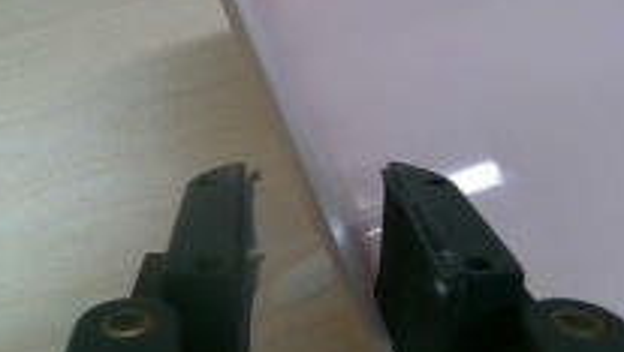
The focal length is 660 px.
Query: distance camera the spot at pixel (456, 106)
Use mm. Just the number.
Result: 190
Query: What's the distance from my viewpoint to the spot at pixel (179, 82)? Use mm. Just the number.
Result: 206
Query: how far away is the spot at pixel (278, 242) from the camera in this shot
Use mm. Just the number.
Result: 211
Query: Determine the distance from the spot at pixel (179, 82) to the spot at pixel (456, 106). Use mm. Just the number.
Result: 85
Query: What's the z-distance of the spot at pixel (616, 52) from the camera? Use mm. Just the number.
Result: 206
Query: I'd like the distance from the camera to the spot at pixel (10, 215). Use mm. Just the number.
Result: 186
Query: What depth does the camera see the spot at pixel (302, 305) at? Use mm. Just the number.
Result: 212
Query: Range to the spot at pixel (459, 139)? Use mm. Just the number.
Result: 188
